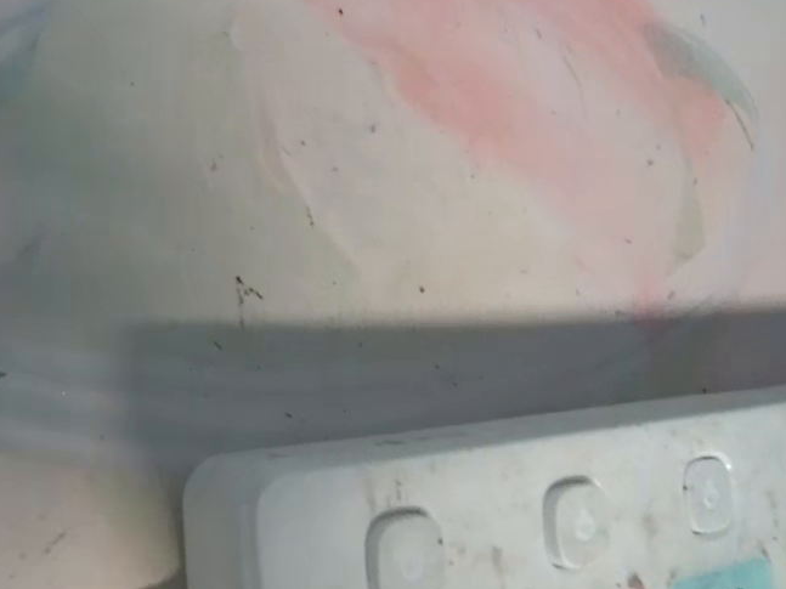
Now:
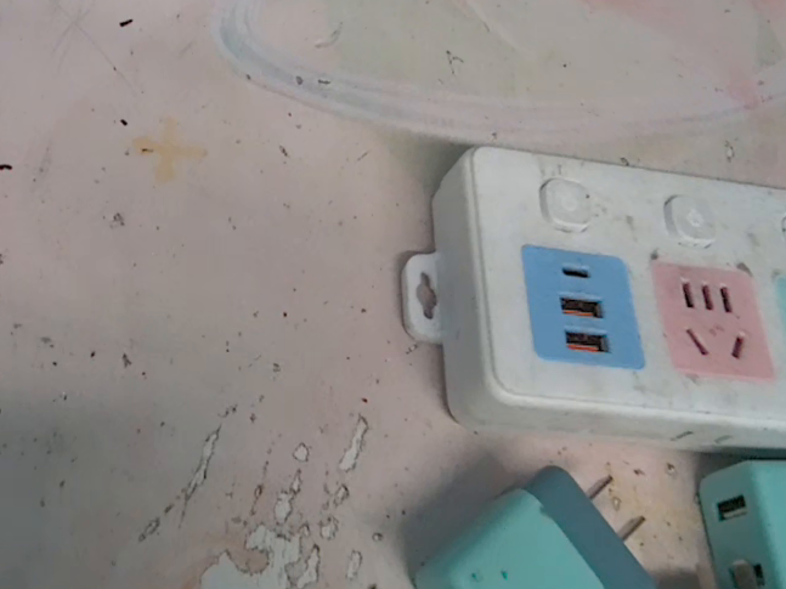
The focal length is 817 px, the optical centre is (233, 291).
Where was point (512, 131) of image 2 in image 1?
[328, 427]
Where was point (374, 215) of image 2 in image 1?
out of view
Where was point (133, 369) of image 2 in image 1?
out of view
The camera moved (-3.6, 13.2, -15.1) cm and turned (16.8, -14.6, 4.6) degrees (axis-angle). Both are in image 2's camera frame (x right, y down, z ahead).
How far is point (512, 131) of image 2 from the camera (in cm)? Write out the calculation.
Same point in image 1: (328, 427)
Lens distortion: small, but non-square pixels can throw off triangulation
Depth by eye: about 30.4 cm
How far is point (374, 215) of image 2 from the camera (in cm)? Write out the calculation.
Same point in image 1: out of view, so can't triangulate
Depth by eye: about 27.8 cm
